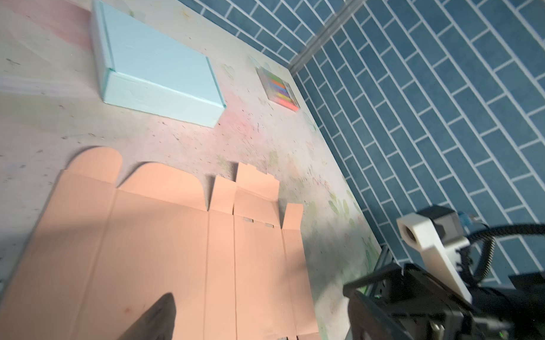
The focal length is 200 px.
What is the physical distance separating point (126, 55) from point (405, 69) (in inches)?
29.45

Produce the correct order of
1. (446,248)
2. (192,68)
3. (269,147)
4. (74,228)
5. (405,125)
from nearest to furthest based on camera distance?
(74,228), (446,248), (192,68), (269,147), (405,125)

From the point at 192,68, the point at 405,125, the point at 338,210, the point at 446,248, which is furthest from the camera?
the point at 405,125

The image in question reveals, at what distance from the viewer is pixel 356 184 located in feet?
2.525

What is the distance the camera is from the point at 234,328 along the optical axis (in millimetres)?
208

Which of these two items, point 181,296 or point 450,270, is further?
point 450,270

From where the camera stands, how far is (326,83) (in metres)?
0.822

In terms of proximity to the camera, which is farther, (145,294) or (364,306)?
(145,294)

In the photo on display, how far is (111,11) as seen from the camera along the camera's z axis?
239 millimetres

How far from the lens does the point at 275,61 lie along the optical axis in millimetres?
760

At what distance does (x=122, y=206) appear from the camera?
18.6 cm

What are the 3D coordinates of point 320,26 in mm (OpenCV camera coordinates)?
(173, -487, 783)

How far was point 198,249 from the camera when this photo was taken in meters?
0.220

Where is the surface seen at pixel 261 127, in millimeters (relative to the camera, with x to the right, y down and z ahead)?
(-28, -87, 458)

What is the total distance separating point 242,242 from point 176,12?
0.457 m

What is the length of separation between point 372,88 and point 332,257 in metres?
0.571

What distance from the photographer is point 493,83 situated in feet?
1.863

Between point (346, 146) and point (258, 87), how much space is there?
1.367ft

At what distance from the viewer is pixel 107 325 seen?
14.0 centimetres

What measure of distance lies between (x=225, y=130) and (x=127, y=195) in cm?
19.9

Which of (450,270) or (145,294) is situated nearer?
(145,294)

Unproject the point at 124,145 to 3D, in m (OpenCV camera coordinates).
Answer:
(-0.167, -0.025, 0.217)

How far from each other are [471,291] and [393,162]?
0.521 metres
